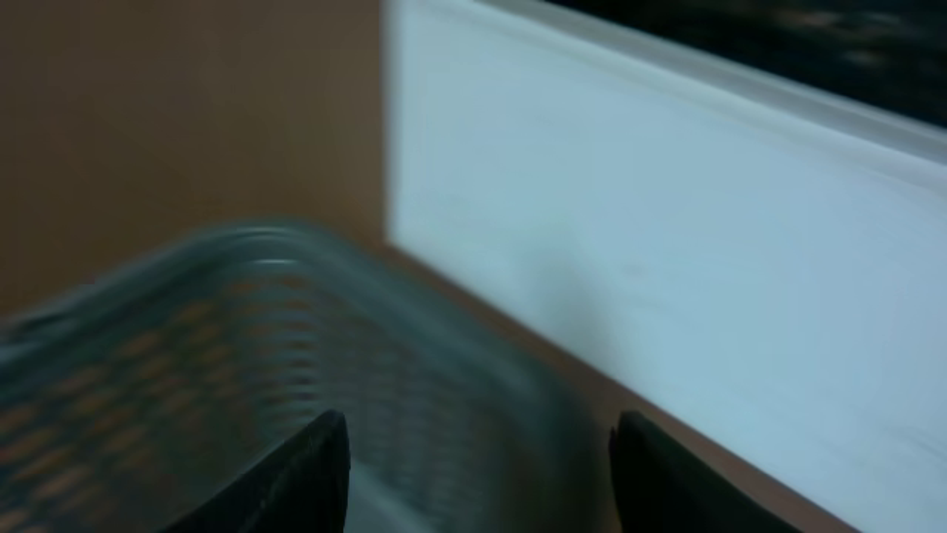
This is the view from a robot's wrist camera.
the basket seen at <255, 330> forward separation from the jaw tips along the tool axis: 24.2 centimetres
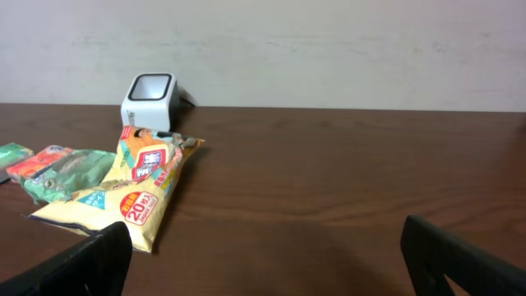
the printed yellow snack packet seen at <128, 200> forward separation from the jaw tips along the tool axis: 16.6 centimetres
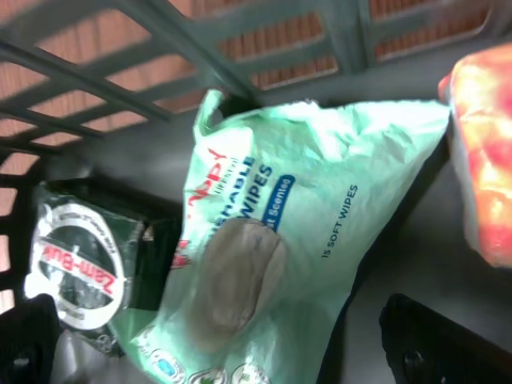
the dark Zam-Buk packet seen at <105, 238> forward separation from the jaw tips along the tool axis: 5.0 centimetres
